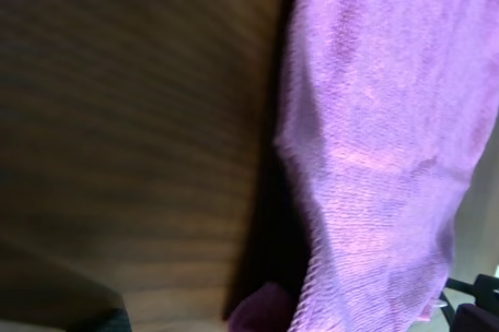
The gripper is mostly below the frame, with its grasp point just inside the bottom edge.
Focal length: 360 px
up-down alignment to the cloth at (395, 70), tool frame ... up: 5.1 cm
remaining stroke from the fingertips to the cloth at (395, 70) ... 11.5 cm
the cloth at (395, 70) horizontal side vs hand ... right
